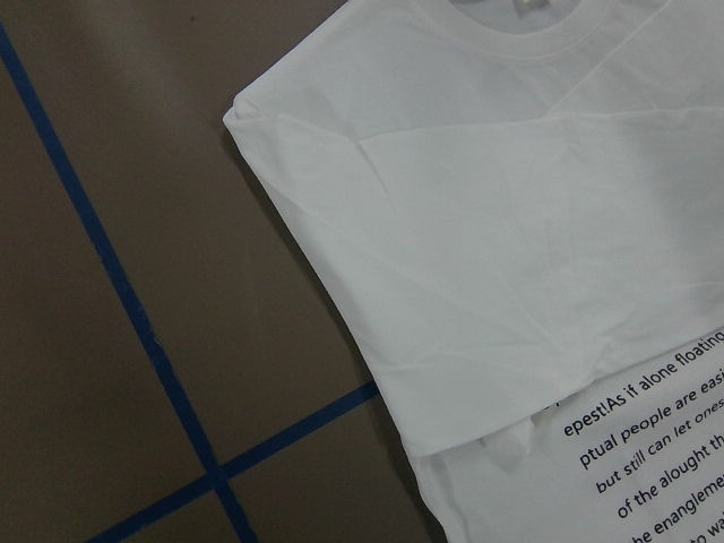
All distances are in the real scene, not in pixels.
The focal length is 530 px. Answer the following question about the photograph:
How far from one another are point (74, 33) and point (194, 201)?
0.144 metres

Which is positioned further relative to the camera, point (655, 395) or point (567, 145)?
point (567, 145)

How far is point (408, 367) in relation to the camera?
0.343 metres

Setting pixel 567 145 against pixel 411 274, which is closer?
pixel 411 274

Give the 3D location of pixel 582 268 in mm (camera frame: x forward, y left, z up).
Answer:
(372, -155, 4)

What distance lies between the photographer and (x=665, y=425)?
0.357 m

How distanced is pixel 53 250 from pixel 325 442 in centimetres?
21.2

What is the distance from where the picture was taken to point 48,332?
326 mm

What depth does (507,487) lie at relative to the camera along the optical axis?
0.338m

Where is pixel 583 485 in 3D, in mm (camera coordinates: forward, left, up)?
(346, -145, -139)

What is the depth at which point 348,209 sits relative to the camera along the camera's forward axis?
0.361 metres

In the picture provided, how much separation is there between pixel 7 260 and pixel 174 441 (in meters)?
0.155

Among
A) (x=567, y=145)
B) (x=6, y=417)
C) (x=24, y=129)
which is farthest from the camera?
(x=567, y=145)

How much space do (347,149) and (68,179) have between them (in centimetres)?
18.4

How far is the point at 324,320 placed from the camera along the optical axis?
13.69 inches

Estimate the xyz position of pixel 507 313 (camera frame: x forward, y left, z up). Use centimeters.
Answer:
(35.9, -9.9, -2.7)

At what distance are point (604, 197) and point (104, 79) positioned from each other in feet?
1.181

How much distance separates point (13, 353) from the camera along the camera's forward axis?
32.2cm

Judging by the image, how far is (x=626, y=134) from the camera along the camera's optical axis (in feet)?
1.297

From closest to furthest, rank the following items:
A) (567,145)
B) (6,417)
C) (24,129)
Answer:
(6,417), (24,129), (567,145)

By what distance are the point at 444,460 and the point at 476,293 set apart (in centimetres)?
11.2

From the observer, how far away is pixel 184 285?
1.116ft
